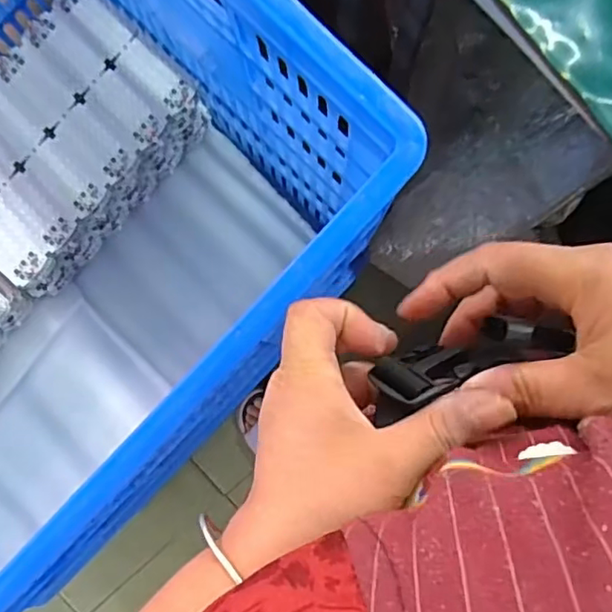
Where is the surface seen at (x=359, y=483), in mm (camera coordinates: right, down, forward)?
(21, 71, 220)

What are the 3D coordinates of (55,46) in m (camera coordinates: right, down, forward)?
(-0.280, -0.283, 0.698)

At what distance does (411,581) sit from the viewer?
14.7 cm

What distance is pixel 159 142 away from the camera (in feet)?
2.32

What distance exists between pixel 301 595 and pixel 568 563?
0.242 ft

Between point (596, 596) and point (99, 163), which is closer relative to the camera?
point (596, 596)

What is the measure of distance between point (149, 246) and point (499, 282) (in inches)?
23.56

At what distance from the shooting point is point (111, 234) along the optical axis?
2.499 feet

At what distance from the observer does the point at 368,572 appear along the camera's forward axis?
0.16 metres

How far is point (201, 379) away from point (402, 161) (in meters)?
0.18

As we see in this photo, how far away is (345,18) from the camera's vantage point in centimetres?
76.9

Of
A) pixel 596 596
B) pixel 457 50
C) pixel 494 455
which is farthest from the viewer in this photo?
pixel 457 50

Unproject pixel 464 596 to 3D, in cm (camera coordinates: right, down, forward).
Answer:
(4.0, 7.4, 13.8)

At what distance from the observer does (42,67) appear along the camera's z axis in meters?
0.70

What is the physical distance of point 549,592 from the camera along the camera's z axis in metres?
0.13

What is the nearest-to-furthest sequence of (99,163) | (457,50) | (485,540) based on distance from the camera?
(485,540)
(99,163)
(457,50)

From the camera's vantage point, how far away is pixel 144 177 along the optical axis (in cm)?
74.2

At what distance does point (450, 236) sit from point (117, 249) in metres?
0.50

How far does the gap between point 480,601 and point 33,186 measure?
2.229 feet

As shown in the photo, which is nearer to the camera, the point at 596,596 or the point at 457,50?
the point at 596,596

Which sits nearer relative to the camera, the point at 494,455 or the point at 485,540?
the point at 485,540

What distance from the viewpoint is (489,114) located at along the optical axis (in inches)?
36.13

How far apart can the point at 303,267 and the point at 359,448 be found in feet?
0.53
